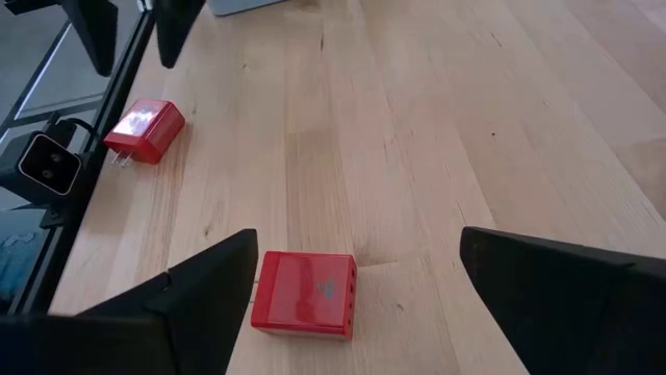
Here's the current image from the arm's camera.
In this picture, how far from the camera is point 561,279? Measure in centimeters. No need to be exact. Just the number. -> 7
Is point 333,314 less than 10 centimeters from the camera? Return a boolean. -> False
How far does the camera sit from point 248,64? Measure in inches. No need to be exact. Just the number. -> 15
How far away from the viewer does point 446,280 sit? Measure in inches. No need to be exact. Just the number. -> 8
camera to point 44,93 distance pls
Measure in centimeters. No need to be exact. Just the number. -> 201
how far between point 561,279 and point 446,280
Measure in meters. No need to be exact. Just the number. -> 0.15
